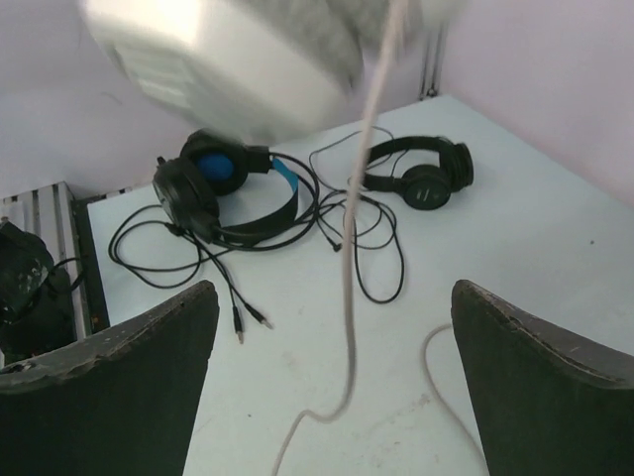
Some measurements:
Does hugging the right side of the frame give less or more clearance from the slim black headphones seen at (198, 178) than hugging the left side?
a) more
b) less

a)

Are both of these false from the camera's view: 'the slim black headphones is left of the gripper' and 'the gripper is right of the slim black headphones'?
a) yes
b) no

b)

